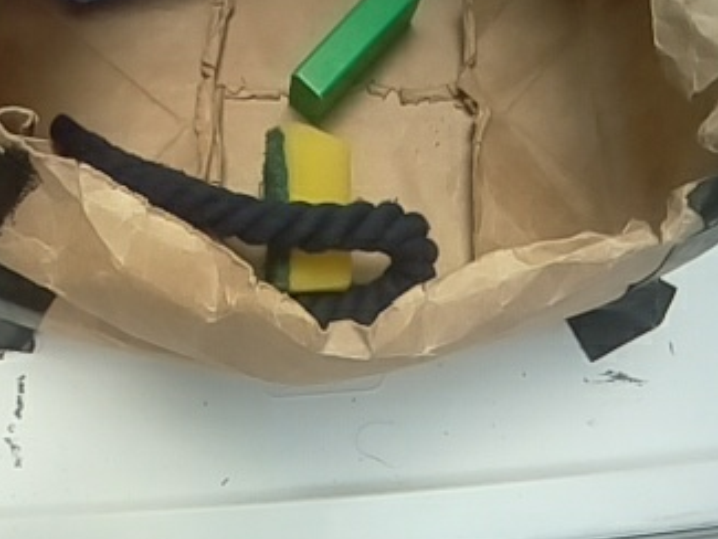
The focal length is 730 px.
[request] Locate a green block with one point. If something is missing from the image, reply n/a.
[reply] (361,40)
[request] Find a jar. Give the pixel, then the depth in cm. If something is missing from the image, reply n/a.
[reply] n/a
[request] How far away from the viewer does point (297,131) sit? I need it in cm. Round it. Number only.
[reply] 26
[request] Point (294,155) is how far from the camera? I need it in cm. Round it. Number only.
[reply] 26
